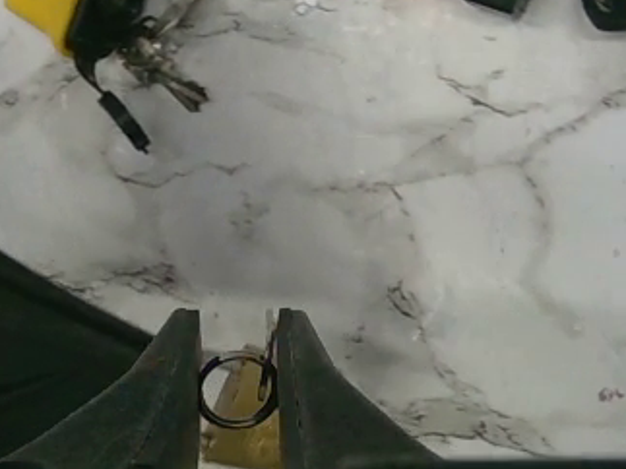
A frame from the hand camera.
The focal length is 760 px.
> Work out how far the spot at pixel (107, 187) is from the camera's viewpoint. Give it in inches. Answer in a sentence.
In camera coordinates, the spot at pixel (107, 187) has a depth of 11.3 in.
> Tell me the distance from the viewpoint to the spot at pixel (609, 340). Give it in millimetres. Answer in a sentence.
The distance from the camera to the spot at pixel (609, 340) is 235 mm.
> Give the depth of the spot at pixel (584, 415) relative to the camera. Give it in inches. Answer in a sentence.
The spot at pixel (584, 415) appears at a camera distance of 9.5 in.
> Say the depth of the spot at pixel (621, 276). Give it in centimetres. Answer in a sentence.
The depth of the spot at pixel (621, 276) is 23.2 cm.
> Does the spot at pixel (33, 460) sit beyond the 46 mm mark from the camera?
Yes.
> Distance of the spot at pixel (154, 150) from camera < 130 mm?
No.
